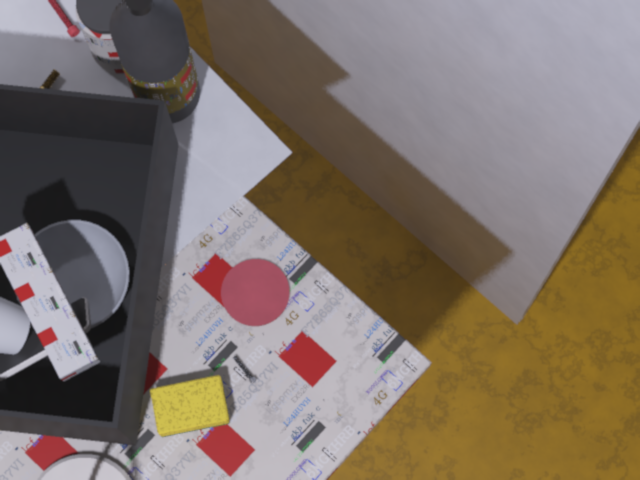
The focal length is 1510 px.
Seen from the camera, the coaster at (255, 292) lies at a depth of 6 feet.
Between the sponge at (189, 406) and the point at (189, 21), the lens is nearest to the sponge at (189, 406).
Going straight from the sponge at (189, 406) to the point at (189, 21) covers 4 feet.
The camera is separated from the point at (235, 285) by 6 feet.
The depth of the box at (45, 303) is 6 feet.
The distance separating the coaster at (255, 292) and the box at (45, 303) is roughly 1 foot.
